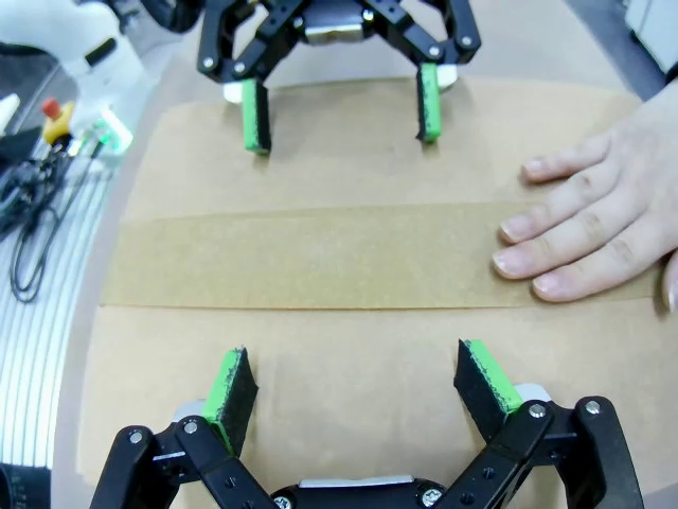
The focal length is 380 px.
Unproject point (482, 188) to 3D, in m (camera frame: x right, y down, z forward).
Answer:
(0.074, -0.038, 0.189)

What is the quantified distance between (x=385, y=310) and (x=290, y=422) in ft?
0.21

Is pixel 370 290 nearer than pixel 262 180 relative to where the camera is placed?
Yes

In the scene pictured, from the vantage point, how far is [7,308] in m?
0.50

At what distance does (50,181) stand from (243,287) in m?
0.65

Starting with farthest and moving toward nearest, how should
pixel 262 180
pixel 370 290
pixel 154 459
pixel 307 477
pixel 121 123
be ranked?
pixel 121 123
pixel 262 180
pixel 370 290
pixel 307 477
pixel 154 459

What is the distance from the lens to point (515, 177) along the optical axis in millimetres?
190

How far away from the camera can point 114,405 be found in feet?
0.52

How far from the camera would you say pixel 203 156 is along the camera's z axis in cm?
22.3

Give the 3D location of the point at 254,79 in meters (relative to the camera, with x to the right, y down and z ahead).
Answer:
(-0.046, -0.099, 0.193)

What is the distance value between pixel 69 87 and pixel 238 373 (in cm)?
282.9

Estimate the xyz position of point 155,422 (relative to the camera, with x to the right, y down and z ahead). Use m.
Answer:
(-0.085, 0.074, 0.154)

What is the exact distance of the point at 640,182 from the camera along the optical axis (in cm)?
14.5

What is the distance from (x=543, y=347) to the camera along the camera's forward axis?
149 mm

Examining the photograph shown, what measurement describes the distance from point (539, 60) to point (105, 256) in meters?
0.53

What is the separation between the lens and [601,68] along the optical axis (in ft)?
1.22

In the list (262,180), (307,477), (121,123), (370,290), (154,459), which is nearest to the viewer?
(154,459)

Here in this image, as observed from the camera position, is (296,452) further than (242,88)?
No

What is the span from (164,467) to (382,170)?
16.9cm

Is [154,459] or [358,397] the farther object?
[358,397]

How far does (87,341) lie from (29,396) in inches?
12.01

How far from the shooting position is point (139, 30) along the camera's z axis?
2150 mm

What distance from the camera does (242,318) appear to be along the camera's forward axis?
0.17 m
